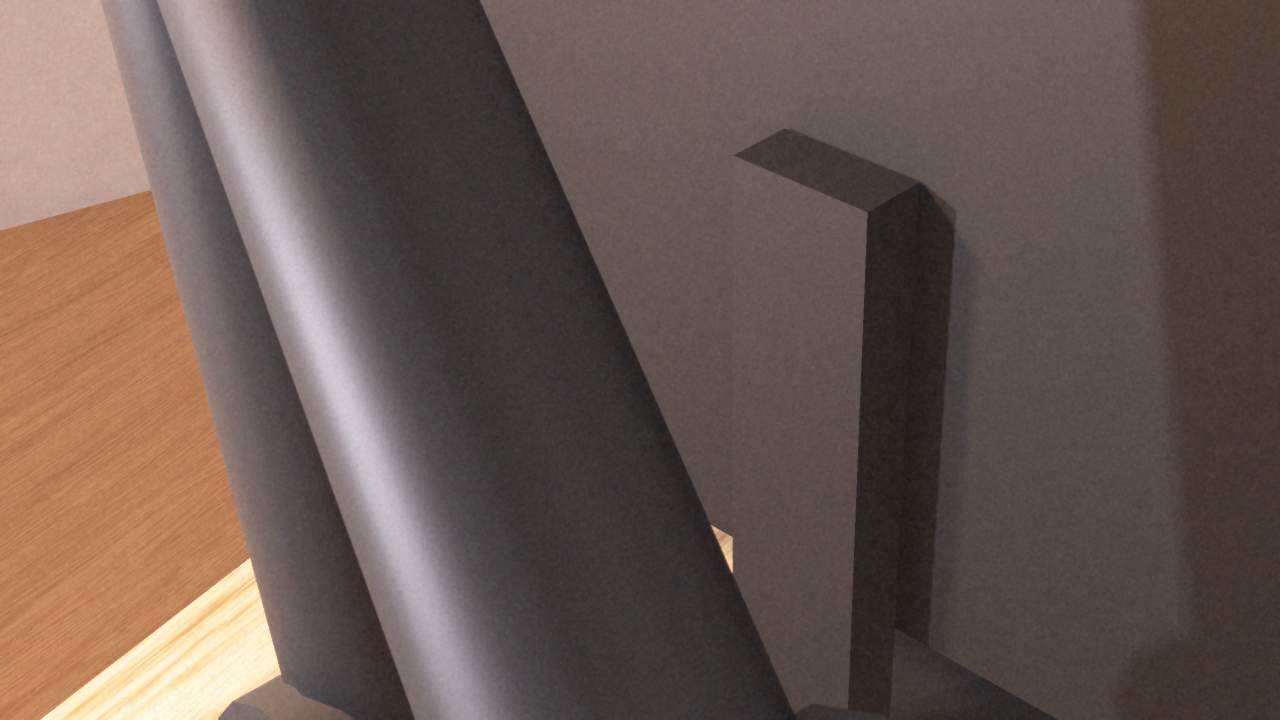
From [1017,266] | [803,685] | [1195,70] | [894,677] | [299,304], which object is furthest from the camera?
[894,677]

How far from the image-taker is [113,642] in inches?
88.13

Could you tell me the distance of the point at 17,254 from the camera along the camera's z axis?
2896mm

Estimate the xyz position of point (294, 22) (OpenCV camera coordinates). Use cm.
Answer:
(-5.5, -5.4, 35.3)

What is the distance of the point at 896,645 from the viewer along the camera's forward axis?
35.93 inches

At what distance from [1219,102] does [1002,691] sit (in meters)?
0.356

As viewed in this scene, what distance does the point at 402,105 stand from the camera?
345mm

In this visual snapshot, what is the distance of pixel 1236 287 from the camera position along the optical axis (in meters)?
0.617

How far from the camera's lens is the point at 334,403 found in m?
0.333

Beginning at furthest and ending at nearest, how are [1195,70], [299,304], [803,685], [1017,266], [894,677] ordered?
[894,677], [803,685], [1017,266], [1195,70], [299,304]

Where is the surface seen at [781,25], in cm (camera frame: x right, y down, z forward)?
(4.5, -10.6, 70.1)

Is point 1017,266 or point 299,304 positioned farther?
point 1017,266

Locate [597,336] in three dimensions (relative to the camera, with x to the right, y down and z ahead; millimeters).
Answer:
(-6, -4, 335)

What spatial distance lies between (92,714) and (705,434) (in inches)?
11.32

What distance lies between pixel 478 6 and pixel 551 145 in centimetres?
43.7

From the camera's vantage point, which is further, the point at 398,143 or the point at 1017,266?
the point at 1017,266

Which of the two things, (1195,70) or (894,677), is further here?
(894,677)

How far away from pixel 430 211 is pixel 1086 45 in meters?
0.331

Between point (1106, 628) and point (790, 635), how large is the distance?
0.406 ft

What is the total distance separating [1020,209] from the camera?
662 mm

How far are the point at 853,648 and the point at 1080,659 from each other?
0.270ft

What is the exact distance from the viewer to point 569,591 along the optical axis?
307 mm

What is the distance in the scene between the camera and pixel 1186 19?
1.942ft
